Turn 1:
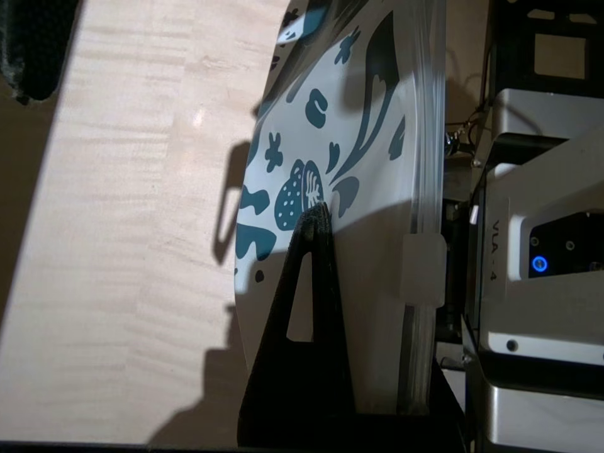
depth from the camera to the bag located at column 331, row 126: 12.2cm.
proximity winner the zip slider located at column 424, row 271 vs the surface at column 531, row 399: The zip slider located at column 424, row 271.
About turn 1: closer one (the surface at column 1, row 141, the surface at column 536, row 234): The surface at column 1, row 141.
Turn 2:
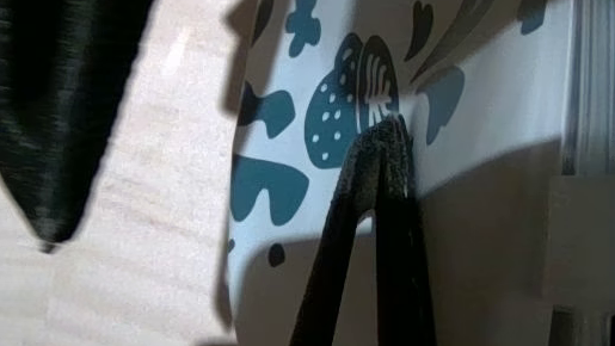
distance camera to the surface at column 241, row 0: 28.4cm.
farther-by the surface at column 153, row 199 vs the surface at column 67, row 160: 19.9cm.
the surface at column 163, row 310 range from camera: 26.2cm.
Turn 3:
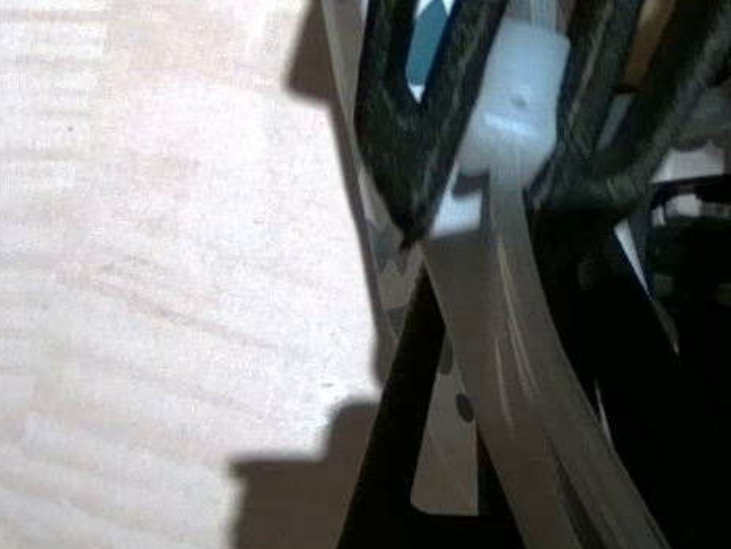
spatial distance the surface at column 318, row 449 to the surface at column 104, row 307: 6.5cm.
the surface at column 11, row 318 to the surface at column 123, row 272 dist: 3.0cm.
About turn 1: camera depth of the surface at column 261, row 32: 29.0cm.
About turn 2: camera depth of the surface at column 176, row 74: 27.8cm.
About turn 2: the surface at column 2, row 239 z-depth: 26.5cm.
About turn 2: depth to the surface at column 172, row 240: 26.6cm.
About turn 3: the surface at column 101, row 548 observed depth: 25.6cm.
